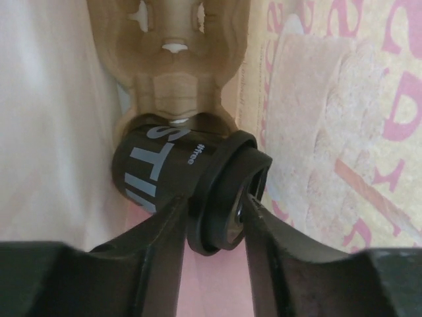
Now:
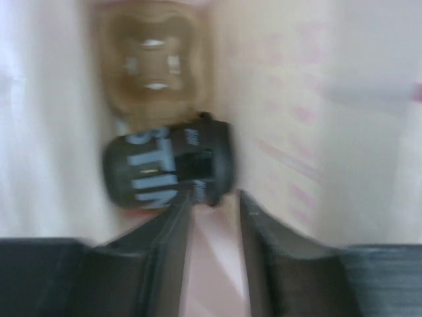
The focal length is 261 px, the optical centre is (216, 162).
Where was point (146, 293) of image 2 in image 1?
on the gripper
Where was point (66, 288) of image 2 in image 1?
on the gripper
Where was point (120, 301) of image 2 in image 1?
on the gripper
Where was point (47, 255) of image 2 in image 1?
on the gripper
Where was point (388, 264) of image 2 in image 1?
on the gripper
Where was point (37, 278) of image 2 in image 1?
on the gripper
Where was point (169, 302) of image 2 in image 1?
on the gripper
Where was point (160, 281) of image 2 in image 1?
on the gripper
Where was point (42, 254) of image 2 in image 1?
on the gripper
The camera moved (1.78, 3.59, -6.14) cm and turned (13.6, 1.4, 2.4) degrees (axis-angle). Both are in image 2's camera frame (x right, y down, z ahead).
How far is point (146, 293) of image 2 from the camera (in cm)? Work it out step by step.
In image 1: it moves with the camera, so can't triangulate
Estimated depth ≈ 5.7 cm
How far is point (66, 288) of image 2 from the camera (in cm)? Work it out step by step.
In image 1: it moves with the camera, so can't triangulate
Estimated depth ≈ 3.0 cm
